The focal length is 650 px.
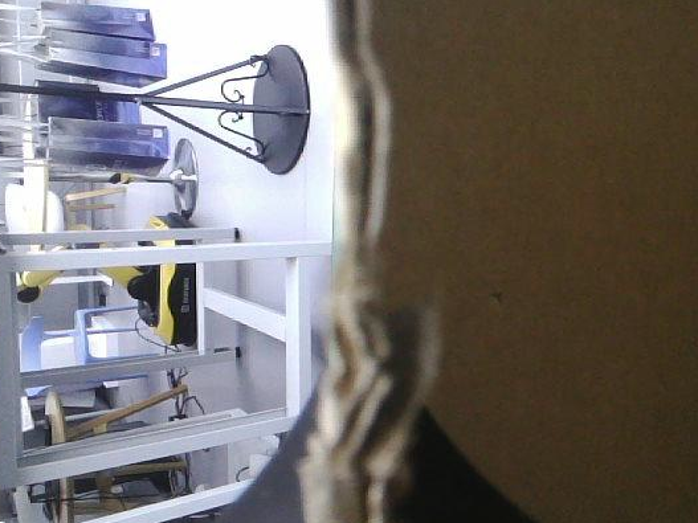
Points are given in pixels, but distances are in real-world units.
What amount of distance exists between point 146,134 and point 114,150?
134 mm

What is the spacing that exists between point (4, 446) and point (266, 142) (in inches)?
54.15

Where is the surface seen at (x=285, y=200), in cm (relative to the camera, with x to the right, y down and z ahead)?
(-25.2, -24.2, 258.8)

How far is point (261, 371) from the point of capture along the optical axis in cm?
288.1

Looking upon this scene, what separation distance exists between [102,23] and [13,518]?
1.656 m

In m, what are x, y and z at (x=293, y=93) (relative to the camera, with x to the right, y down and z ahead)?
(-0.198, -0.602, 2.322)

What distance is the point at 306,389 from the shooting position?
7.067ft

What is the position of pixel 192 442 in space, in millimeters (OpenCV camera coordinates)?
(-494, 574, 2110)

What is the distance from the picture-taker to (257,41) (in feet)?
8.049

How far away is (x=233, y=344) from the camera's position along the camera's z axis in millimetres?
3178

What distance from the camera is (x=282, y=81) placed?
2.381 m

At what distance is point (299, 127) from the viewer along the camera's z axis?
7.682 feet

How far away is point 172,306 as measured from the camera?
3572 millimetres

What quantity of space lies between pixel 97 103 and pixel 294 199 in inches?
32.82

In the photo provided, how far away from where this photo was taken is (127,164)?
256.4cm

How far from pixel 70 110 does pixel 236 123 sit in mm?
679

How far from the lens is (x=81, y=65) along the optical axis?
227.9 centimetres
